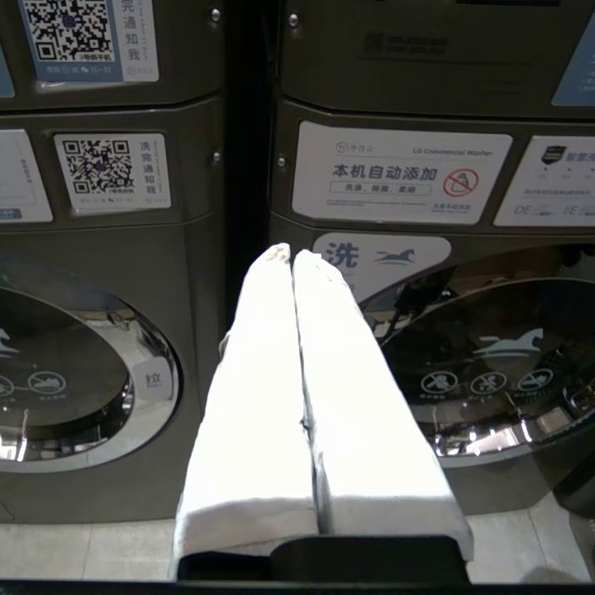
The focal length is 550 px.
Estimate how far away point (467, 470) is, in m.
1.017
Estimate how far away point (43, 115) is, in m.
0.467
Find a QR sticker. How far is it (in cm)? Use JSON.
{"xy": [70, 30], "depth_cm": 41.8}
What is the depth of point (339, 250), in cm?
59.6
